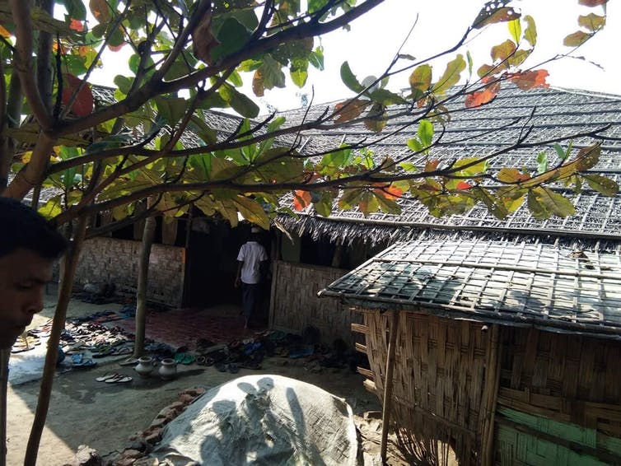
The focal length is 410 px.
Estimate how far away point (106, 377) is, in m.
5.879
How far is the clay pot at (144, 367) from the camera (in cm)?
582.8
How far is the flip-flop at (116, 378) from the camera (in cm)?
578.5
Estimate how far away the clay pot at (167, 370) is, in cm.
586.7
